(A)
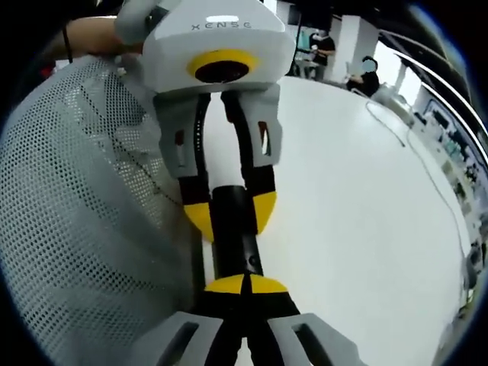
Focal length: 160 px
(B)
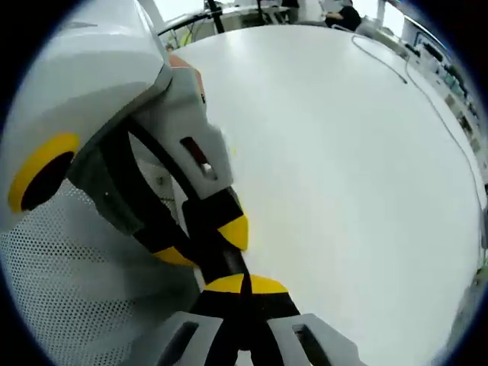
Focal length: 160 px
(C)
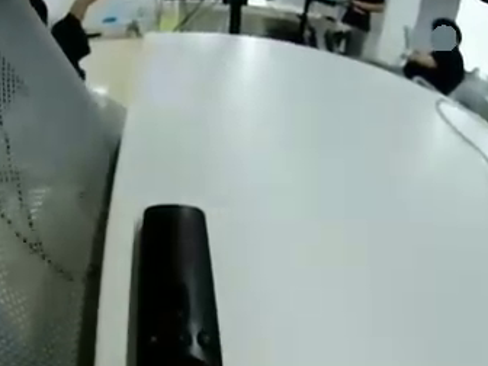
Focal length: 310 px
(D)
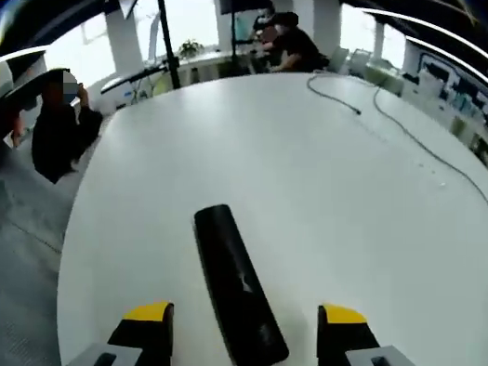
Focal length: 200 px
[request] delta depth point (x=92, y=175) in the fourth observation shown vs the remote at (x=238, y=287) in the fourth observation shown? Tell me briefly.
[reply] It's 155 millimeters deeper.
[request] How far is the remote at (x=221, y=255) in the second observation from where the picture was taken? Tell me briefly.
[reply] 123 millimeters from the camera.
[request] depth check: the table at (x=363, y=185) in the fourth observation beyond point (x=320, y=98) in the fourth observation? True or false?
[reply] False
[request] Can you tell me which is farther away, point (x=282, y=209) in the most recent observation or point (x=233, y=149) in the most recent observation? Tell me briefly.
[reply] My answer is point (x=233, y=149) in the most recent observation.
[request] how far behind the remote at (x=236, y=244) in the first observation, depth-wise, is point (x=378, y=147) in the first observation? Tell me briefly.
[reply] Looks like 139 millimeters.
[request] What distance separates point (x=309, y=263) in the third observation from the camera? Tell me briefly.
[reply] I'd estimate 181 millimeters.
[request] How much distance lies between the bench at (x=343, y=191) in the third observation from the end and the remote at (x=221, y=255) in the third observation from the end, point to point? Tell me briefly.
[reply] I'd say 129 millimeters.
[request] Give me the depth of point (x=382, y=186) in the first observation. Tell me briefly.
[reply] That's 213 millimeters.
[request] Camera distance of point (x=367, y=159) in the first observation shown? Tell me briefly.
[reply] That's 250 millimeters.
